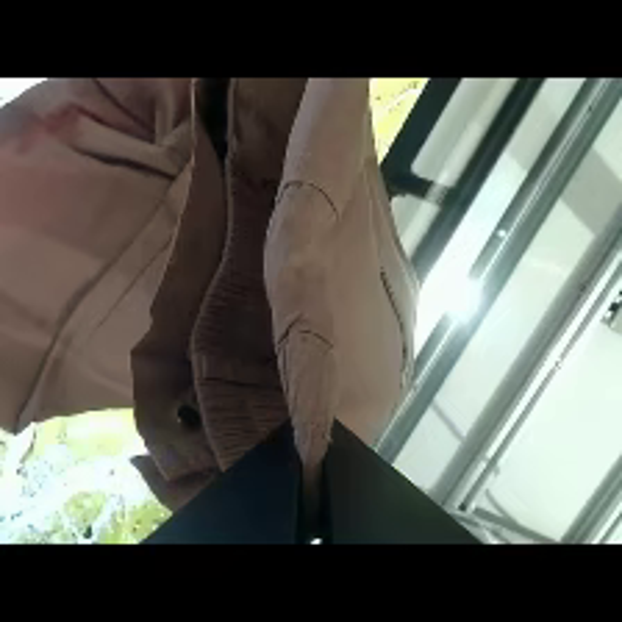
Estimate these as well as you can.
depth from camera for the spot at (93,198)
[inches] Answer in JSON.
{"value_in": 13.9}
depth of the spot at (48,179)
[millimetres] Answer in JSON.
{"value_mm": 345}
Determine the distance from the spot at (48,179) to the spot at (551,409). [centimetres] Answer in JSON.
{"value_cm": 34.9}
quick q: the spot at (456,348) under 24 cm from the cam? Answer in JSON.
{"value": false}
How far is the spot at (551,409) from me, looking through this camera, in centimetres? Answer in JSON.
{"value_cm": 45.4}
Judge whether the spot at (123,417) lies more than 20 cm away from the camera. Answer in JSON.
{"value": true}
